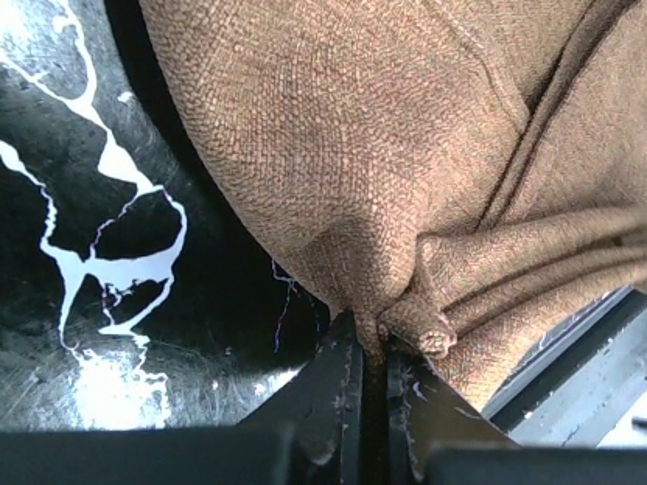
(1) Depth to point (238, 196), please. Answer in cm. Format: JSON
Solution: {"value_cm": 12.1}
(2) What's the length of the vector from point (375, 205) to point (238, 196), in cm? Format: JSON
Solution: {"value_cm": 2.8}
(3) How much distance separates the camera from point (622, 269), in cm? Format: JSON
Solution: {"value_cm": 19.9}
